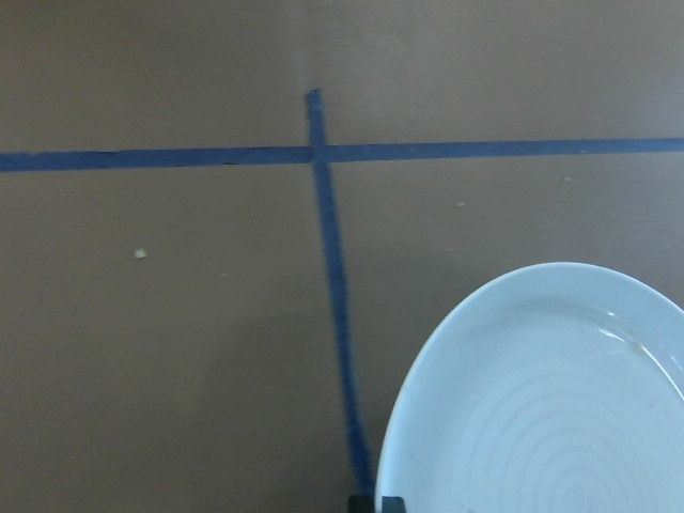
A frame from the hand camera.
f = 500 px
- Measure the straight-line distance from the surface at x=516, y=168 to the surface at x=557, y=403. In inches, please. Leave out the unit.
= 5.5
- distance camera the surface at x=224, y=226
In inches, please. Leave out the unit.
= 9.3
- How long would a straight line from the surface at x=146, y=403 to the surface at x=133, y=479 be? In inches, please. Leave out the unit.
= 1.1
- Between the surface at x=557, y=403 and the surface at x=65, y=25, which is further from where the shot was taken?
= surface at x=65, y=25
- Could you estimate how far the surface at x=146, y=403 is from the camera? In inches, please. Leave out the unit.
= 8.0
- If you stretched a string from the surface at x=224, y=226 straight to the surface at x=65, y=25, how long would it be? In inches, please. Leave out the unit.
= 5.2
